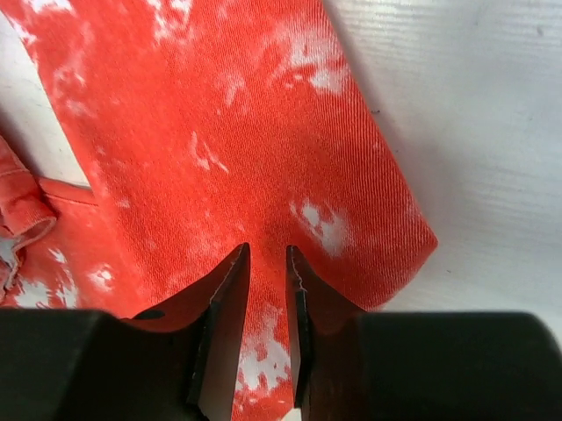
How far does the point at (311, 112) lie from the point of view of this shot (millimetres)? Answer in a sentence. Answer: The z-distance from the camera to the point at (311, 112) is 131 mm.
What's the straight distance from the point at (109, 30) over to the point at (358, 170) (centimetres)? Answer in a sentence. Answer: As the crow flies, the point at (109, 30) to the point at (358, 170) is 13.2 cm.
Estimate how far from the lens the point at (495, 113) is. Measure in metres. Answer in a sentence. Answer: The depth of the point at (495, 113) is 0.111 m.
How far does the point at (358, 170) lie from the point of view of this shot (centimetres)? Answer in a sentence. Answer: The z-distance from the camera to the point at (358, 170) is 12.9 cm.
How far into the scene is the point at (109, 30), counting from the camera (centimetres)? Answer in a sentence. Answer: The point at (109, 30) appears at a camera distance of 15.8 cm.
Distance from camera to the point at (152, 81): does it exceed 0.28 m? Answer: no
